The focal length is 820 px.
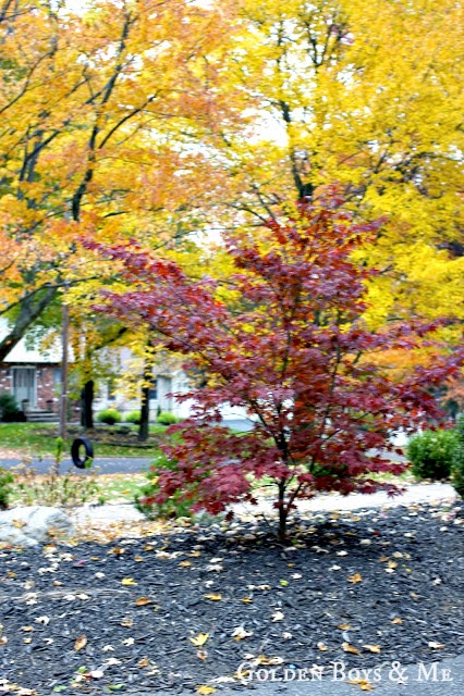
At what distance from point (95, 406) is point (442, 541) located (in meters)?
35.9

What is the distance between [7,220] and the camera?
10688 millimetres

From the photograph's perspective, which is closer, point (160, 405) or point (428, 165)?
point (428, 165)

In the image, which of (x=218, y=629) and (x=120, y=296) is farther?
(x=120, y=296)

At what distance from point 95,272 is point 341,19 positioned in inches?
252

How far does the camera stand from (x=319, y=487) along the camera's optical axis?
20.8 feet

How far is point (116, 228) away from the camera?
11805 millimetres

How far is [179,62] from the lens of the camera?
35.3 ft

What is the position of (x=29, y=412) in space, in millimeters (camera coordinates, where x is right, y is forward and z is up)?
(-9249, 37531, -2967)

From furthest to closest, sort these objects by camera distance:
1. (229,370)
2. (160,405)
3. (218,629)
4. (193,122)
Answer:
1. (160,405)
2. (193,122)
3. (229,370)
4. (218,629)

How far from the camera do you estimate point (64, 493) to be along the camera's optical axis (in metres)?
7.79

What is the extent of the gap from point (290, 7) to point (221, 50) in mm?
1973

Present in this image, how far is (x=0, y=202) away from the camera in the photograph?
12062mm

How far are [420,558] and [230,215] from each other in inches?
371

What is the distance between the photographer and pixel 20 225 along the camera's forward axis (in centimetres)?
1259

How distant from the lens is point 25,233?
468 inches

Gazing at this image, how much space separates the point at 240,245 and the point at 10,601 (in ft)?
10.4

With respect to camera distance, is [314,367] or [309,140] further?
[309,140]

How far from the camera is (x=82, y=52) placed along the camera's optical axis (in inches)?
431

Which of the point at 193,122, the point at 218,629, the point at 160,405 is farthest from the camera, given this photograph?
the point at 160,405

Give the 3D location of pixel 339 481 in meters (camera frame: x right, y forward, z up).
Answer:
(0.85, 6.50, -1.06)

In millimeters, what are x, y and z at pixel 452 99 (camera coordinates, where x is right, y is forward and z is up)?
(3228, 12000, 3643)

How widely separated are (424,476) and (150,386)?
10240 mm
